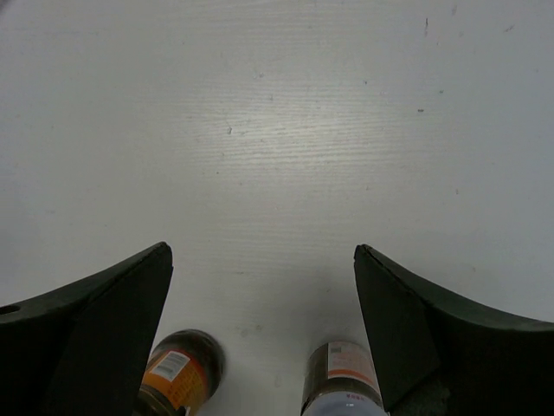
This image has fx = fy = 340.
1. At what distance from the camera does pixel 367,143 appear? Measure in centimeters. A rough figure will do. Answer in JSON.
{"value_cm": 29}
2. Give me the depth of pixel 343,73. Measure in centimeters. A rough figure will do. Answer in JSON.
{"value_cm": 29}
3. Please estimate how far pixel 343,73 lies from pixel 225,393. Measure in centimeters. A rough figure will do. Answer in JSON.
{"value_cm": 31}
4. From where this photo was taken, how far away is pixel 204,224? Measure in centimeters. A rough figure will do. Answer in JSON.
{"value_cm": 31}
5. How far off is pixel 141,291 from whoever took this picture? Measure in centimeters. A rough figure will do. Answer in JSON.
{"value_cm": 11}
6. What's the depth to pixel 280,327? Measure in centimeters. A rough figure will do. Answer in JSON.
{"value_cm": 30}
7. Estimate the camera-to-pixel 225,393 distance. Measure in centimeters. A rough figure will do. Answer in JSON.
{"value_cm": 31}
